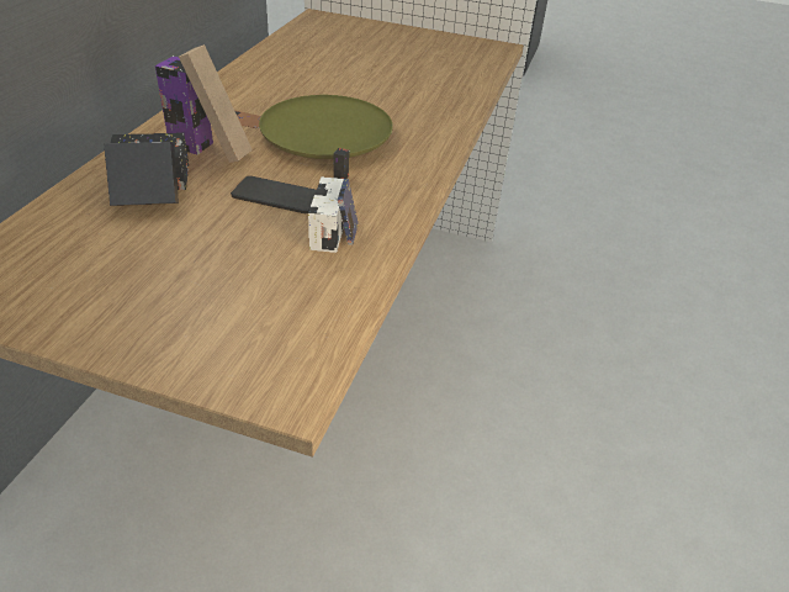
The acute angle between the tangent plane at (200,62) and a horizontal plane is 67 deg.
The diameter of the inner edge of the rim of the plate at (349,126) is 0.263 m.
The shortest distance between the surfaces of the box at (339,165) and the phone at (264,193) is 0.053 m.
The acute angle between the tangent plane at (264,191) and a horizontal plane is 0 deg.
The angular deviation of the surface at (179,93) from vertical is 0 deg.
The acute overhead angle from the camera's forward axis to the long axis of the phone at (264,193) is 76 deg.
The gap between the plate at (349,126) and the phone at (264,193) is 0.084 m.
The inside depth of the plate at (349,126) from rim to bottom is 0.024 m.
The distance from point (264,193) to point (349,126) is 0.313 m.
